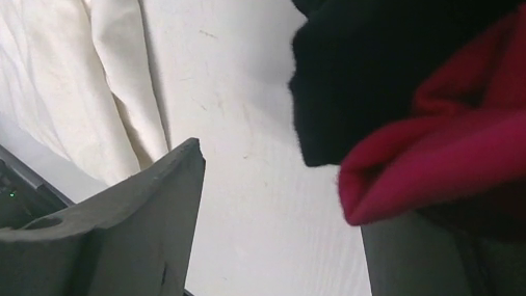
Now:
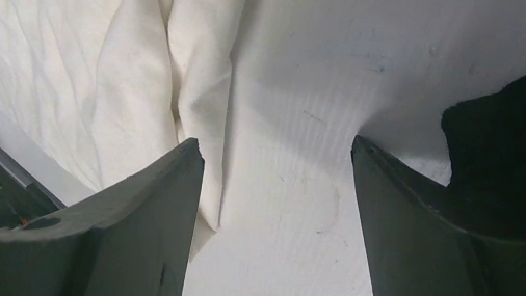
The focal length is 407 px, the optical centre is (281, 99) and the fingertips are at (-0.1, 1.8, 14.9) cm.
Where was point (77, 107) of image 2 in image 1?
[25, 68]
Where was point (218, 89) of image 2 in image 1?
[127, 23]
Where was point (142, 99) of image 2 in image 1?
[64, 41]
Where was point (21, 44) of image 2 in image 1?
out of view
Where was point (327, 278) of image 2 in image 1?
[266, 207]
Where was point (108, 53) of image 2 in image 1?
[27, 1]
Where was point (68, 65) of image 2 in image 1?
[11, 30]
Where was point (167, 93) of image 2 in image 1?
[86, 34]
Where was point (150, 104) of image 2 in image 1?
[71, 45]
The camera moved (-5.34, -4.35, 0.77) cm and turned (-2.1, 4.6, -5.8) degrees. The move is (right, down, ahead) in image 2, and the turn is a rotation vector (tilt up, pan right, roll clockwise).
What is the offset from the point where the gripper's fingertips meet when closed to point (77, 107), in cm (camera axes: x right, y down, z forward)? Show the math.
In image 1: (25, 68)
Lens distortion: small
Corrected for the turn = (25, 68) rotated by (2.1, -4.6, 5.8) degrees = (-19, 22)
Disparity in x = -19 - 77 = -96 px
Pixels from centre = -19 - 281 = -300 px
Depth = (focal length · move right - pixels from centre · move ahead) / disparity = (407 · (-5.34) - (-300) · 0.77) / (-96) = (-2173.38 - (-231)) / (-96) = -1942.38 / (-96) = 20.2 cm
Right of the camera = (x - centre x) · depth / focal length = (77 - 281) · 20.2 / 407 = -10.1 cm
Down from the camera = (y - centre y) · depth / focal length = (107 - 99) · 20.2 / 407 = 0.4 cm
Offset = (right, down, depth) - fingertips = (-10.1, 0.4, 20.2) - (-0.1, 1.8, 14.9) = (-10.0, -1.4, 5.3) cm
If I closed now, would that point be between the fingertips? no
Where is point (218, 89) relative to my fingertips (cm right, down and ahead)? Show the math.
In image 1: (127, 23)
Lens distortion: small
Corrected for the turn = (127, 23) rotated by (2.1, -4.6, 5.8) degrees = (97, -13)
Disparity in x = 97 - 218 = -121 px
Pixels from centre = 97 - 281 = -184 px
Depth = (focal length · move right - pixels from centre · move ahead) / disparity = (407 · (-5.34) - (-184) · 0.77) / (-121) = (-2173.38 - (-141.68)) / (-121) = -2031.7 / (-121) = 16.8 cm
Right of the camera = (x - centre x) · depth / focal length = (218 - 281) · 16.8 / 407 = -2.6 cm
Down from the camera = (y - centre y) · depth / focal length = (89 - 99) · 16.8 / 407 = -0.4 cm
Offset = (right, down, depth) - fingertips = (-2.6, -0.4, 16.8) - (-0.1, 1.8, 14.9) = (-2.5, -2.2, 1.9) cm
If I closed now, would that point be between the fingertips? no
